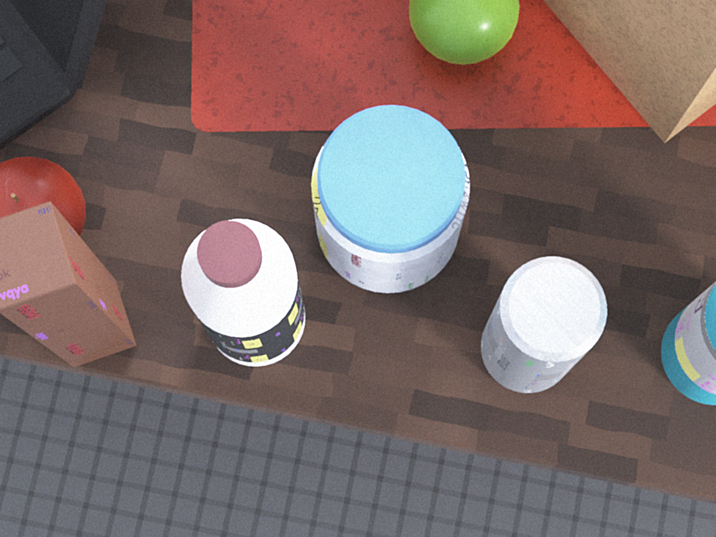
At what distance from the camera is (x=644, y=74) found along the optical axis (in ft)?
2.810

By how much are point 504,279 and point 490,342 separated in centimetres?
7.9

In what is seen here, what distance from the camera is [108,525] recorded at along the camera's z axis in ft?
4.789

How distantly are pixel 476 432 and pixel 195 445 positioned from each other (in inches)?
25.77

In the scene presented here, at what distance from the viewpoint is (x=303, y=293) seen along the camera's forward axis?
0.882 meters

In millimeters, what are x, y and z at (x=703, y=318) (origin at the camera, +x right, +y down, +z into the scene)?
(175, 25, 764)

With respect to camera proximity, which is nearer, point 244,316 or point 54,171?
point 244,316

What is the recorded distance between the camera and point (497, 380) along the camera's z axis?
86.5cm

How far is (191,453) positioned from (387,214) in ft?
2.452

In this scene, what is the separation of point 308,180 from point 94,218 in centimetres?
12.8

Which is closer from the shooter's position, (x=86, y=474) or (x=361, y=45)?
(x=361, y=45)

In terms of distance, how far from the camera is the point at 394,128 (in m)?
0.787

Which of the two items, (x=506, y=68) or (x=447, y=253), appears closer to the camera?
(x=447, y=253)

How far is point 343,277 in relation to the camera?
0.877 m

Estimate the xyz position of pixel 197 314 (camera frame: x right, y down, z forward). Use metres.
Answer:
(-0.080, 0.023, 0.753)

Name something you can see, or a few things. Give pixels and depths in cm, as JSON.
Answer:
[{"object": "bottle", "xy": [245, 291], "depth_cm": 72.5}, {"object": "box", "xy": [59, 288], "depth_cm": 69.3}]

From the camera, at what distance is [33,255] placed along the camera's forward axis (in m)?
0.696

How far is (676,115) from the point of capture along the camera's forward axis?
0.854 metres
